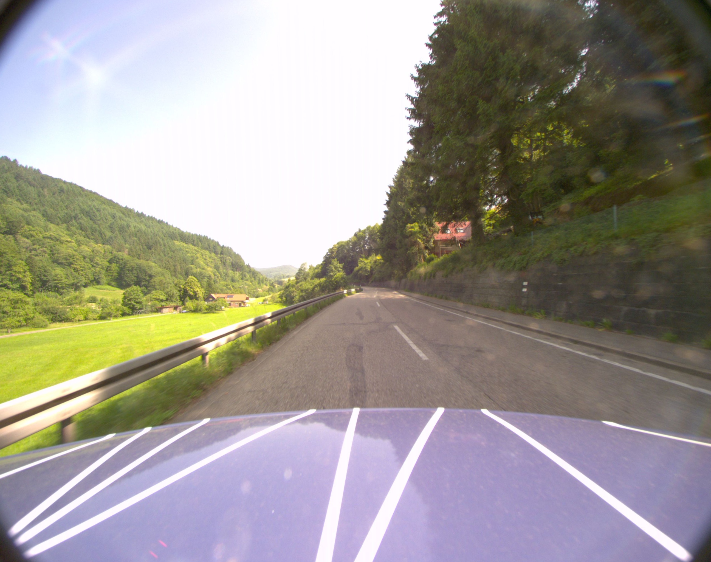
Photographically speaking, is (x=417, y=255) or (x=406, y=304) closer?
(x=406, y=304)

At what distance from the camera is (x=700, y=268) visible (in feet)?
16.7

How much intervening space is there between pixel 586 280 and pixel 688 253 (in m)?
2.34

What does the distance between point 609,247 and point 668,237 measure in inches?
56.5

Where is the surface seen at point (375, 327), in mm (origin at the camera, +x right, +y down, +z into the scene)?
(759, 1721, 9930)

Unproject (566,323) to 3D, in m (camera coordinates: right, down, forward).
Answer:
(6.72, 1.28, 8.02)

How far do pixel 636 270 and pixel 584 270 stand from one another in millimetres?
1595

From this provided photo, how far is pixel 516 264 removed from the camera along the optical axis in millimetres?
11015

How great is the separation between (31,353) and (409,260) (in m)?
67.7

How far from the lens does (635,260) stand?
6304mm

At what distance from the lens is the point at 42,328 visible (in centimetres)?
7175

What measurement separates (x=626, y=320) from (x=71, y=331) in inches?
4186

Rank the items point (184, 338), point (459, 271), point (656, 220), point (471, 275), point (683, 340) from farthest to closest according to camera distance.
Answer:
point (184, 338) → point (459, 271) → point (471, 275) → point (656, 220) → point (683, 340)

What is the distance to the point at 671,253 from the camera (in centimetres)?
560

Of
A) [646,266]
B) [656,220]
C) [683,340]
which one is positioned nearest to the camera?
[683,340]

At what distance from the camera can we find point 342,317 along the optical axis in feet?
40.0

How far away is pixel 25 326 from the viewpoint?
74206 mm

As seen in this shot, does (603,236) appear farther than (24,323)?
No

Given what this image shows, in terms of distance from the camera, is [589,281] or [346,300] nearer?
[589,281]

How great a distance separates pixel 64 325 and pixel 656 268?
119965mm

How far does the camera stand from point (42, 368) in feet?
110

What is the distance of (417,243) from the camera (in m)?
41.3

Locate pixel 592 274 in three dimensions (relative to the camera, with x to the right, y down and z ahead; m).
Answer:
(6.99, -0.29, 7.40)
